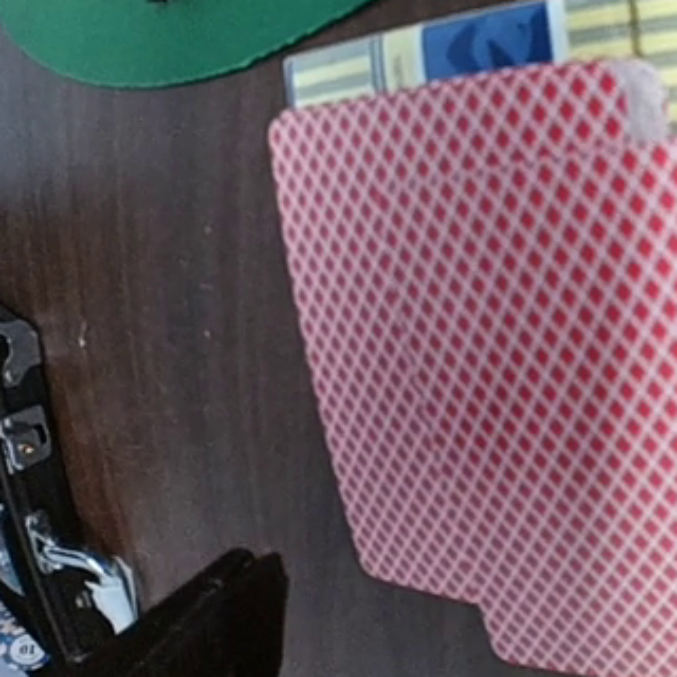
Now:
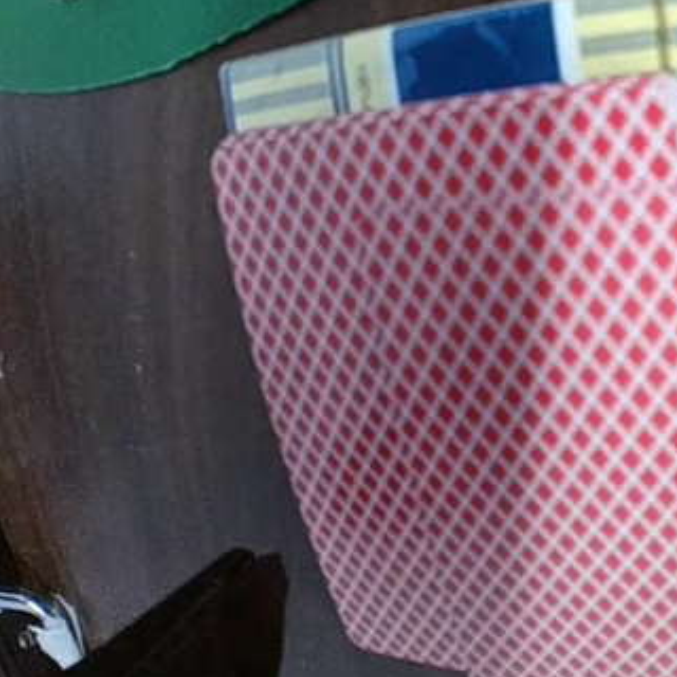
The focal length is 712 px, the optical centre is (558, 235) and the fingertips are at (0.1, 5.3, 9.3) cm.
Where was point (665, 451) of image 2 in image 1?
[627, 383]
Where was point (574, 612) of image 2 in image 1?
[567, 548]
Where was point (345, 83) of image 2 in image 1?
[384, 72]
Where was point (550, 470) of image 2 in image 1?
[535, 407]
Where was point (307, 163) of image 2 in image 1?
[343, 131]
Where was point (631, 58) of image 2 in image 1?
[609, 46]
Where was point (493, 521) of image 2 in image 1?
[494, 459]
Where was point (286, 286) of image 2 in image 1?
[324, 235]
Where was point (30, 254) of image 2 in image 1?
[117, 233]
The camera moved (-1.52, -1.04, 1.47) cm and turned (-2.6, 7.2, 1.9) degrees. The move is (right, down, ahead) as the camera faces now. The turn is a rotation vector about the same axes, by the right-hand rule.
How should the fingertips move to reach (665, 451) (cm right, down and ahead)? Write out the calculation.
Match in image 1: (627, 383)
Lens distortion: small
Corrected for the turn = (627, 383) rotated by (2.6, -7.2, -1.9) degrees = (541, 348)
Shift in x = 541 - 665 = -124 px
Pixels from centre = 541 - 558 = -17 px
Depth = (focal length · move right - pixels from centre · move ahead) / shift = (712 · (-1.52) - (-17) · 1.47) / (-124) = (-1082.24 - (-24.99)) / (-124) = -1057.25 / (-124) = 8.5 cm
Right of the camera = (x - centre x) · depth / focal length = (665 - 558) · 8.5 / 712 = 1.3 cm
Down from the camera = (y - centre y) · depth / focal length = (451 - 235) · 8.5 / 712 = 2.6 cm
Offset = (right, down, depth) - fingertips = (1.3, 2.6, 8.5) - (0.1, 5.3, 9.3) = (1.2, -2.7, -0.8) cm
Is that point where the fingertips would close? no
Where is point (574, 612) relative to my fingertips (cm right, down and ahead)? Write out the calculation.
Match in image 1: (567, 548)
Lens distortion: too large to triangulate
Depth ≈ 9.0 cm
Right of the camera ≈ 0.2 cm
Down from the camera ≈ 5.3 cm
Offset = (right, down, depth) - fingertips = (0.2, 5.3, 9.0) - (0.1, 5.3, 9.3) = (0.1, 0.0, -0.3) cm
Is that point where the fingertips would close? yes
